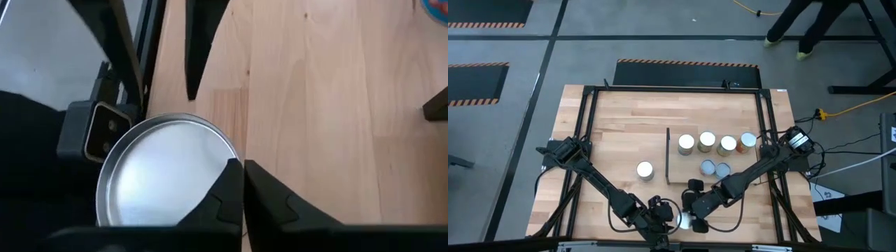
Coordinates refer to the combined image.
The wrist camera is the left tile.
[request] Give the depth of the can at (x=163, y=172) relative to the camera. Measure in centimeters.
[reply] Roughly 12.4 cm.
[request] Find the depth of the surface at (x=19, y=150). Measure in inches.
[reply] Roughly 15.1 in.
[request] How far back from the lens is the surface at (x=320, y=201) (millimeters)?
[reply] Roughly 185 mm.
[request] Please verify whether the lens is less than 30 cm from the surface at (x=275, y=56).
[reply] Yes.
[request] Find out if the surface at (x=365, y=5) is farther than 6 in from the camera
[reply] Yes.
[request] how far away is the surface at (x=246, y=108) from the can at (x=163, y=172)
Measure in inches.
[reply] Roughly 4.4 in.
